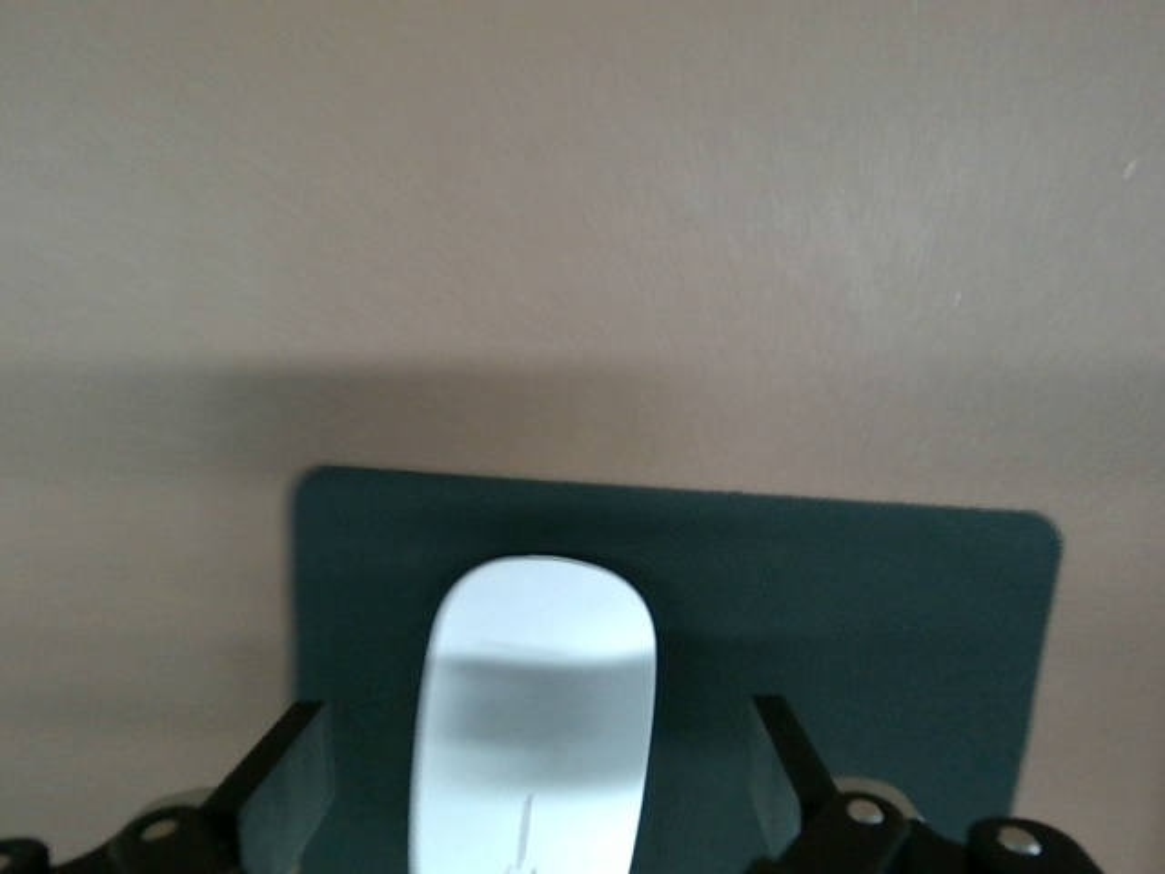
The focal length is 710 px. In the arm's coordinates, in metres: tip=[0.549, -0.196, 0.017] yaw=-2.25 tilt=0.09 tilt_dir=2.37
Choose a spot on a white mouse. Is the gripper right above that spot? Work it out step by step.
White mouse: pixel (536, 714)
Going straight down, the gripper lands at: (547, 681)
Error right in the picture ≈ -0.004 m
Error up in the picture ≈ -0.008 m
Picture right, in the arm's axes = (cos(yaw), sin(yaw)) = (cos(-2.25), sin(-2.25)) = (-0.628, -0.778)
Picture up, in the arm's axes = (-sin(yaw), cos(yaw)) = (0.778, -0.628)
Move = error right × picture right + error up × picture up = -0.004 × (-0.628, -0.778) + (-0.008) × (0.778, -0.628) = (-0.004, 0.008) m
Goal = tip + move = (0.549, -0.196) + (-0.004, 0.008) = (0.545, -0.188) m
Distance to move = √((-0.004)² + 0.008²) = 0.009 m
Lined up (within 0.02 m)? 0.009 < 0.02, so yes
